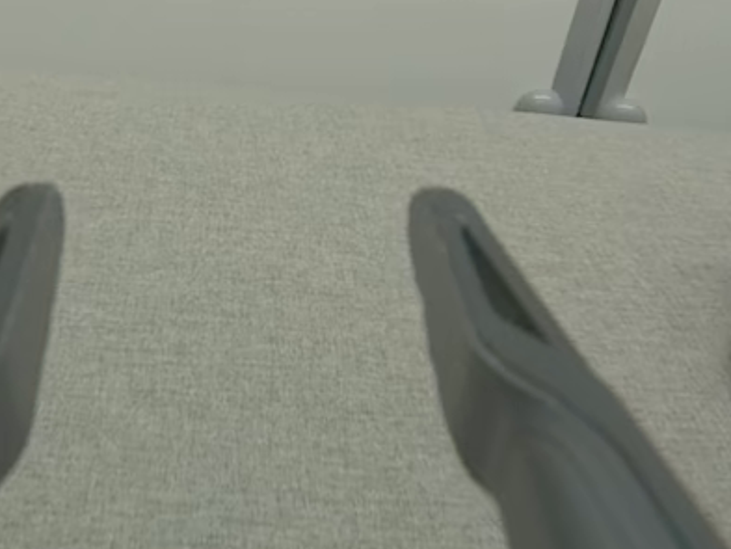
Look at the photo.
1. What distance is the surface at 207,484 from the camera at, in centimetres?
24.6 cm
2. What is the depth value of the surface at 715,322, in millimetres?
331 mm
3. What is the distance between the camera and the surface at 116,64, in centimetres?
72.3 cm
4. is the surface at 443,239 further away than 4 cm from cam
Yes
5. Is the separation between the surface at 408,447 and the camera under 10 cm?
No
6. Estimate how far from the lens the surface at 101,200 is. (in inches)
13.3 in
